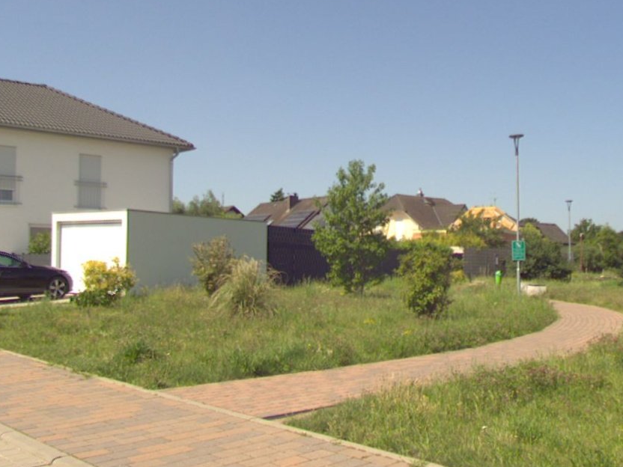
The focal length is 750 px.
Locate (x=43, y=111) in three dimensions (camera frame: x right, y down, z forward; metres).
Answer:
(-10.43, -4.61, 29.36)

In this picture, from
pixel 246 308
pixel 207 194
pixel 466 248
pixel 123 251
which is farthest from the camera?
pixel 207 194

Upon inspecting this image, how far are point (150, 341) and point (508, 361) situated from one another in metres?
4.94

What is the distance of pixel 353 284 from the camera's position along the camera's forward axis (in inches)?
936

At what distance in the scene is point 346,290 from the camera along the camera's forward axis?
80.2 feet

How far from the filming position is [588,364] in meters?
8.57

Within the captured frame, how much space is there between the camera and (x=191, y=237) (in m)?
24.4

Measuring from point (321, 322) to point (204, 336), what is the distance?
8.14 feet

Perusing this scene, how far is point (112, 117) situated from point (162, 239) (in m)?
10.6

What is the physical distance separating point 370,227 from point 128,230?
727cm

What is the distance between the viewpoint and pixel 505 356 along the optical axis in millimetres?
10563

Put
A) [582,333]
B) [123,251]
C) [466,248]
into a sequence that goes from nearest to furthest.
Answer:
[582,333] → [123,251] → [466,248]

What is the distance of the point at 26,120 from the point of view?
27.4 metres

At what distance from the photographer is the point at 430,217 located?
235 ft

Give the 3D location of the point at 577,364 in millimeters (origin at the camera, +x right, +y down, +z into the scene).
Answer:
(3099, 1474, 8615)

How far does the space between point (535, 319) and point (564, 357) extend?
492 centimetres

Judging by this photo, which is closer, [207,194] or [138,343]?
[138,343]

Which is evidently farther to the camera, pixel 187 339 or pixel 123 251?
pixel 123 251

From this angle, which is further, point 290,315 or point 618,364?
point 290,315

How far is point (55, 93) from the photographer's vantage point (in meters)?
32.7

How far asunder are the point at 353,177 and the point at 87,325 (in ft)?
40.1

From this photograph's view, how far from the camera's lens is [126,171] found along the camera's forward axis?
29.6 metres

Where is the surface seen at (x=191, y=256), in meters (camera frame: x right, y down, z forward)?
(-3.89, 0.72, 24.33)
